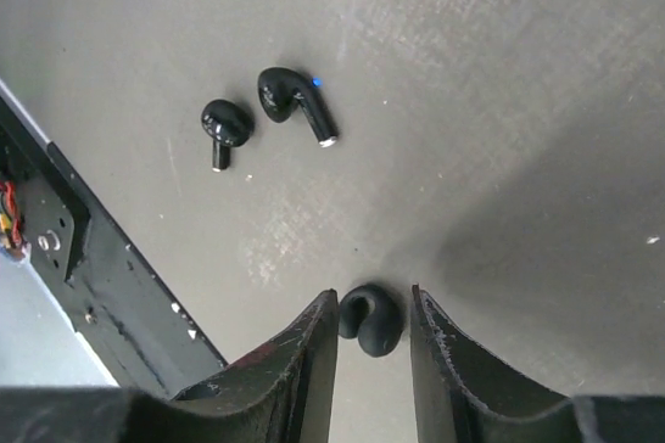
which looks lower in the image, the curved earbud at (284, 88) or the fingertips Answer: the fingertips
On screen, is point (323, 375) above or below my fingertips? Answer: below
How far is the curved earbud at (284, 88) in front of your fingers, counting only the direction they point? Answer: ~55 millimetres
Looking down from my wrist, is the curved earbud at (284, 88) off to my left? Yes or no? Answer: yes
